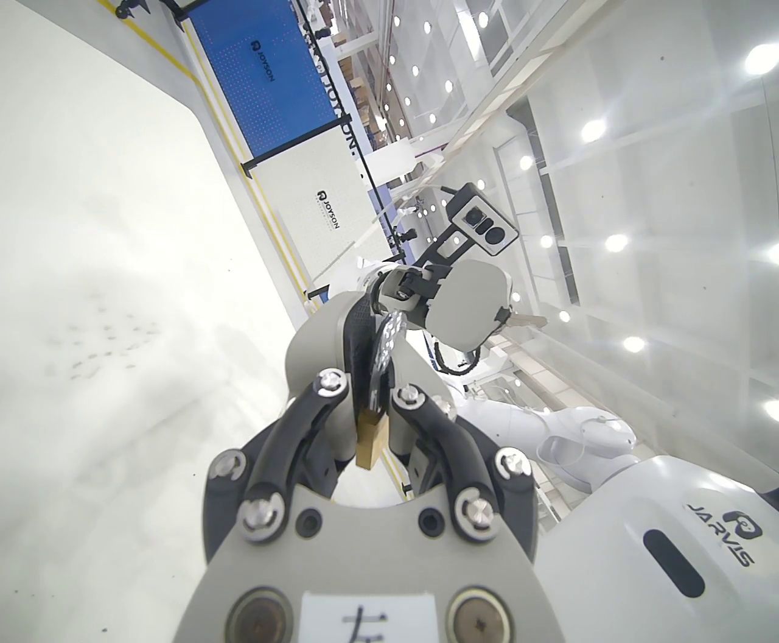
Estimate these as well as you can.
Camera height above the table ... 245 millimeters.
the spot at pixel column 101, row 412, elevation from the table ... 0 millimeters.
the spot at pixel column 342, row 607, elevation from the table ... 220 millimeters.
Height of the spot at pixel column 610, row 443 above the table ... 495 millimeters.
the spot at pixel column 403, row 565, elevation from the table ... 231 millimeters.
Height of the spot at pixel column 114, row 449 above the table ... 0 millimeters.
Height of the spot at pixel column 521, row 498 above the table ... 259 millimeters.
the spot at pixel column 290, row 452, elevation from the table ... 209 millimeters.
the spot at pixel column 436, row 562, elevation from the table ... 237 millimeters.
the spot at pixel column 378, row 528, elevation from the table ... 228 millimeters.
